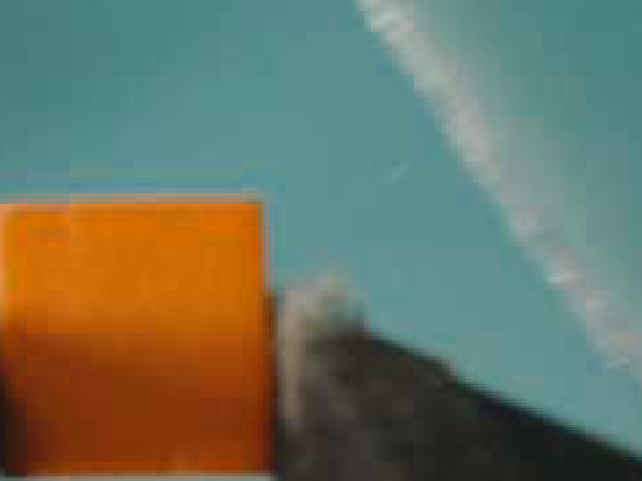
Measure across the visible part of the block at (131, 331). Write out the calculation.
Actual size ~ 2.4 cm
Endpoints: (131, 200), (131, 476)
Size in the image = 476 - 200 = 276 px
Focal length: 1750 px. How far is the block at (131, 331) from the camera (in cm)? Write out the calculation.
Distance from the camera = focal length * actual size / size in the image = 1750 * 2.4 / 276 = 15.2 cm
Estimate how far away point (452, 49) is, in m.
0.327
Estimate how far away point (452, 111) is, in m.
0.328
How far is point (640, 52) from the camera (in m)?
0.311
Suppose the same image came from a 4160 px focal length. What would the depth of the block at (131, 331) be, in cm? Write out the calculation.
Distance from the camera = focal length * actual size / size in the image = 4160 * 2.4 / 276 = 36.2 cm
